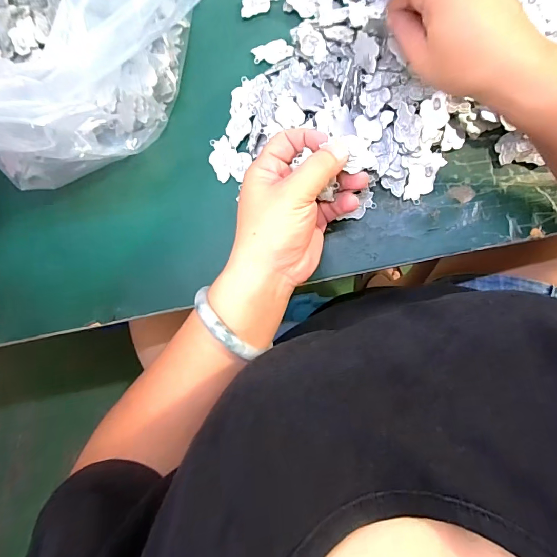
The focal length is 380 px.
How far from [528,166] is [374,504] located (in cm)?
28.8

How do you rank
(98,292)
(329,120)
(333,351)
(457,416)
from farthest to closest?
1. (98,292)
2. (329,120)
3. (333,351)
4. (457,416)

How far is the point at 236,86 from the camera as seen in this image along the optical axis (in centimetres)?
33.3

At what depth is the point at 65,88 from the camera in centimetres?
20.5

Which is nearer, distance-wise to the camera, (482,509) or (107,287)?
(482,509)

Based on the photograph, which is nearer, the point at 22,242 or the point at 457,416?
the point at 457,416

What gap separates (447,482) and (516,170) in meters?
0.263

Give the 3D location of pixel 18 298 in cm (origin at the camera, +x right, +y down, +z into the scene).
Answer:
(-22.0, 1.5, 34.8)

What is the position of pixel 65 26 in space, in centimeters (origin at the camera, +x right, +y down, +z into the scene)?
(-11.1, -13.3, 19.8)

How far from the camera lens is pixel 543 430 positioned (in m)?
0.151

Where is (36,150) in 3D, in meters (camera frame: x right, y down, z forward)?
(-0.157, -0.085, 0.256)

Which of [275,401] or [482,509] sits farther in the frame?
[275,401]

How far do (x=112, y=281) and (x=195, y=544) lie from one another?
0.778ft

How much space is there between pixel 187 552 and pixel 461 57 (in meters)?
0.283

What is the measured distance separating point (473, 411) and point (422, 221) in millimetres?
181

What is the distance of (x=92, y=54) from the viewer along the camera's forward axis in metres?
0.209

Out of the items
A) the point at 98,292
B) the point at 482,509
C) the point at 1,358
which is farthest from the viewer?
the point at 1,358

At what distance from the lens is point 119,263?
0.347 metres

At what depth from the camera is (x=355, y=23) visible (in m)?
0.299

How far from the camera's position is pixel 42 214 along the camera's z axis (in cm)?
35.4

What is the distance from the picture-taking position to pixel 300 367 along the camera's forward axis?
20.9cm

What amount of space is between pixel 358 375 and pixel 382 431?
0.114ft

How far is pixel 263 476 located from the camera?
17.0 cm
